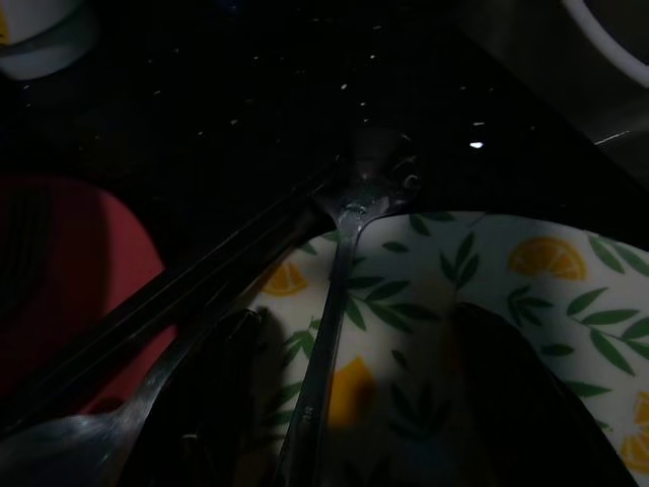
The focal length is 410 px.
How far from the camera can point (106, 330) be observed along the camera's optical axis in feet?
0.349

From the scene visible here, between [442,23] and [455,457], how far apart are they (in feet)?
0.708

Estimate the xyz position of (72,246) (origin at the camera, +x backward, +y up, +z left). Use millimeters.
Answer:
(-145, -1, 91)

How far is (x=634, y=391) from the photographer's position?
10.6 cm

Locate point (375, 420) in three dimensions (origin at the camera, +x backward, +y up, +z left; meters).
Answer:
(-0.105, -0.045, -0.012)

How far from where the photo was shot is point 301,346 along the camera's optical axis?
0.382 feet

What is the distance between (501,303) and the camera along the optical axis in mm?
121

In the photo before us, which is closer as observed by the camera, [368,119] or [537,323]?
[537,323]

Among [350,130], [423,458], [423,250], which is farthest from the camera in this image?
[350,130]

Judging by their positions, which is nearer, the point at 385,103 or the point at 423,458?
the point at 423,458

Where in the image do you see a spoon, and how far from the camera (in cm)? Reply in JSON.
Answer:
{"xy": [330, 336], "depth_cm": 11.7}

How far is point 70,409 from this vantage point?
0.102 m

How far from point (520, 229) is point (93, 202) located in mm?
152

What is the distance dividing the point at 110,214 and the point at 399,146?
0.367 ft

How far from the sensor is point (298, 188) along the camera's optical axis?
0.144 metres

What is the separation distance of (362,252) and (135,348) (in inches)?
2.83

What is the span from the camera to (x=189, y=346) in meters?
0.084

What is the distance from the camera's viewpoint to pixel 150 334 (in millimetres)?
112
